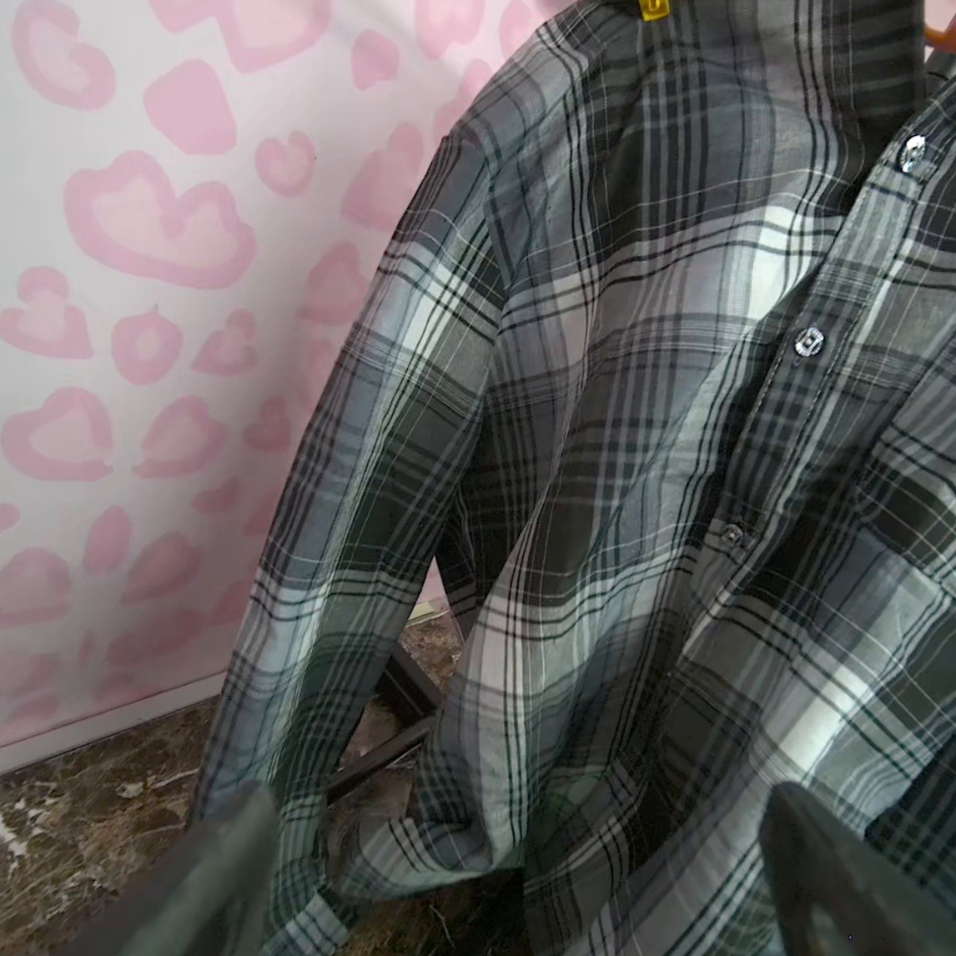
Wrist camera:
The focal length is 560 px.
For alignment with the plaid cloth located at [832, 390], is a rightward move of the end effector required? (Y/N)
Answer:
Y
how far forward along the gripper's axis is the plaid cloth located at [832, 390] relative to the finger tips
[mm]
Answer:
164
